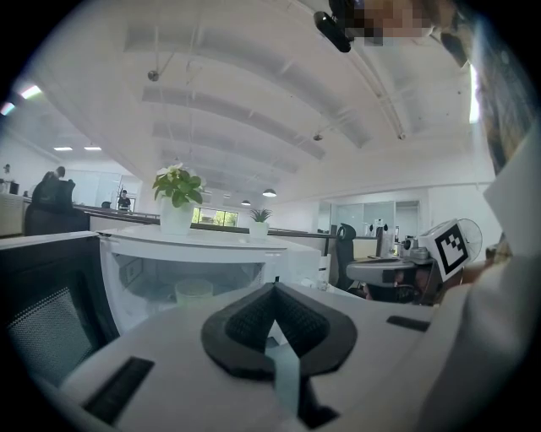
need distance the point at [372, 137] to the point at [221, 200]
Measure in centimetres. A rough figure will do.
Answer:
589 centimetres
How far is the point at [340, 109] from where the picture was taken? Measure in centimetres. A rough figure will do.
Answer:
199 centimetres
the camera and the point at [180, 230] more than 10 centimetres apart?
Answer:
yes
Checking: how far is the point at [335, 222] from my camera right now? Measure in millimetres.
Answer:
4762 millimetres
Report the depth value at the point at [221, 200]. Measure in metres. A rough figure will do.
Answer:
5.57 metres
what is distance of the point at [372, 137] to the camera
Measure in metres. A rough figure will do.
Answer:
2.43 metres
